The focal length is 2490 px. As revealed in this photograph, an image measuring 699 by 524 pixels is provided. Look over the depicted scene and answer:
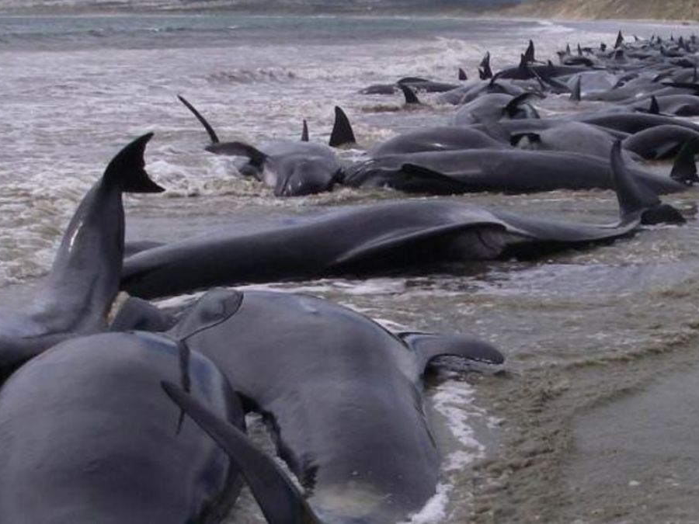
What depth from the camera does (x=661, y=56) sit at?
56438mm

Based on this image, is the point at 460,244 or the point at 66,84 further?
the point at 66,84

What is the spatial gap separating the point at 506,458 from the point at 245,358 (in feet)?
3.32

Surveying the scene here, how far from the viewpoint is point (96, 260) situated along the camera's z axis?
9.44 meters

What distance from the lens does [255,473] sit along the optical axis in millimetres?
4310

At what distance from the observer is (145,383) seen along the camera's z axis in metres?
5.92

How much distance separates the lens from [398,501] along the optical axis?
5761mm

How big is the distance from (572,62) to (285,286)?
45336mm

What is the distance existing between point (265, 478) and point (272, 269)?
6.63 meters

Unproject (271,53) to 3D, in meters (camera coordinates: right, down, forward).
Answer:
(-2.41, -6.45, 76.90)

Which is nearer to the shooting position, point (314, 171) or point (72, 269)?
point (72, 269)

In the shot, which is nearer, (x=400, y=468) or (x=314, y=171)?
(x=400, y=468)

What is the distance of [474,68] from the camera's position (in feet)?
212

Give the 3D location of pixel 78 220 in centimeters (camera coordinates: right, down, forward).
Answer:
(-105, -16, 963)

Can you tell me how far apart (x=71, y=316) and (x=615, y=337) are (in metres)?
2.03

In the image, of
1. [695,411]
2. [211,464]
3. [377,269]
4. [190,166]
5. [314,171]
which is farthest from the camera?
[190,166]

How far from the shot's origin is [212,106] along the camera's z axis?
3546 centimetres

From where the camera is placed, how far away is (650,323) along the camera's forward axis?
958 cm

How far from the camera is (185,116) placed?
3122 cm

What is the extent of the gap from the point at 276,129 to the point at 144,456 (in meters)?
22.9

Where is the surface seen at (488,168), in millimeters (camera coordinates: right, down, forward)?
(918, -622, 16492)

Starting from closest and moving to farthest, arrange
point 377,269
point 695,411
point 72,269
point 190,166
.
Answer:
point 695,411 < point 72,269 < point 377,269 < point 190,166

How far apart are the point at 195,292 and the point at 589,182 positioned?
6590 millimetres
